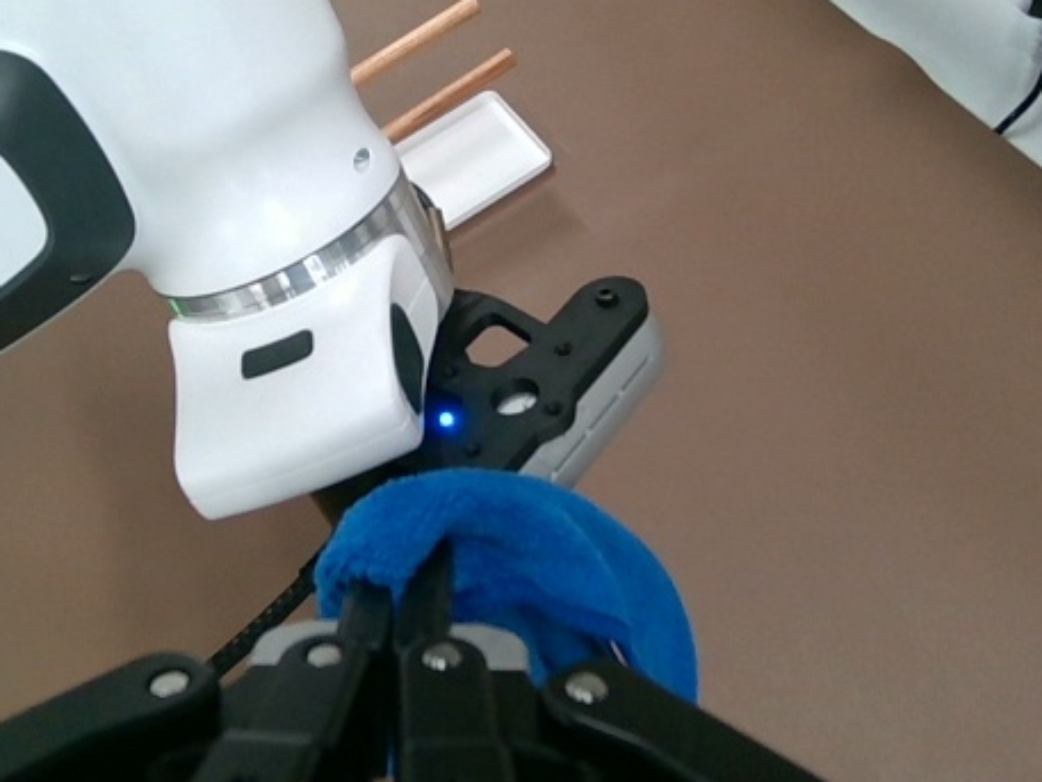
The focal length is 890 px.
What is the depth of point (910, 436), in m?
0.55
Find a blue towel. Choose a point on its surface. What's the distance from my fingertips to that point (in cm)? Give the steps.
Where the fingertips would meet: pixel (410, 591), depth ≈ 16.4 cm
Blue towel: pixel (546, 568), depth ≈ 15.3 cm
Forward = object depth - fingertip depth = 15.3 - 16.4 = -1.1 cm
Right of the fingertips ≈ 2.4 cm
Down from the fingertips ≈ -0.8 cm
Distance = sqrt(forward^2 + right^2 + down^2) = sqrt((-1.1)^2 + 2.4^2 + (-0.8)^2) = 2.8 cm
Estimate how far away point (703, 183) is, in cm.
68.9
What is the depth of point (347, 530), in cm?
15.2
